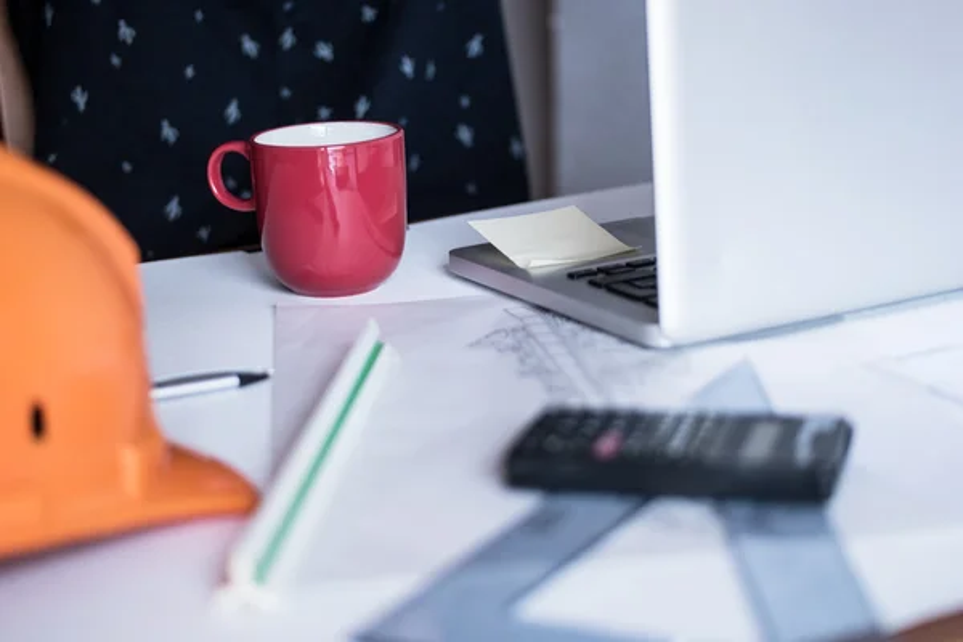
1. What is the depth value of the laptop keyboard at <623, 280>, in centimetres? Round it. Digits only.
89
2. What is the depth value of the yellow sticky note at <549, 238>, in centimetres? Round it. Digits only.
96
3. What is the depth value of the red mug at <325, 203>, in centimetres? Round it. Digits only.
90
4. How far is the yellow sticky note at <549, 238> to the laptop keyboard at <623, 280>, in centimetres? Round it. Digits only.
9
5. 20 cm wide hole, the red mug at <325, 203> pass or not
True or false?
true
